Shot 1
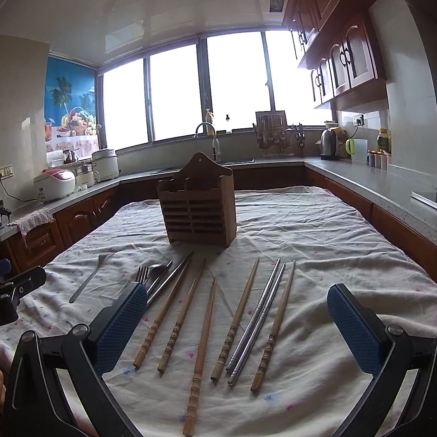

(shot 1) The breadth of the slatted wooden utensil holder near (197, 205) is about 0.159 meters.
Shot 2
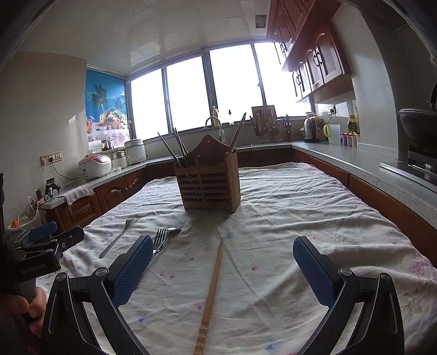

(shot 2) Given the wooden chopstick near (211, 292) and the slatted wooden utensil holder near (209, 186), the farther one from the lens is the slatted wooden utensil holder.
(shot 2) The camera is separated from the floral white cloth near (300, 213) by 0.327 meters.
